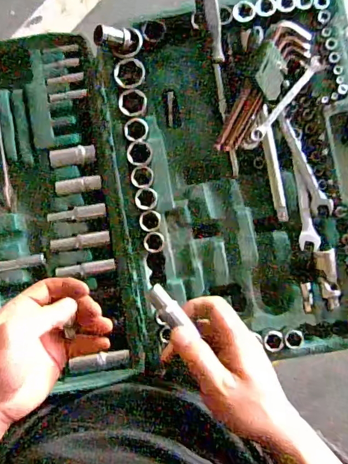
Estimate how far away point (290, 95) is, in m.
0.50
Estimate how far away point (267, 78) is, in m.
0.48
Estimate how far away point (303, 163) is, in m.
0.50
